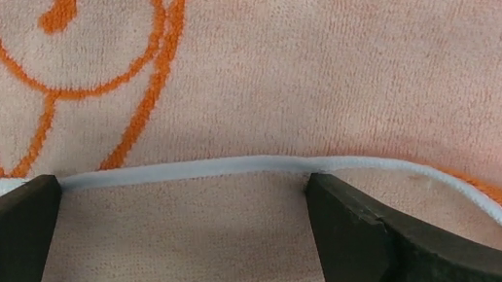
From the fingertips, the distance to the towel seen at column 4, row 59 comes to 0.07 m.
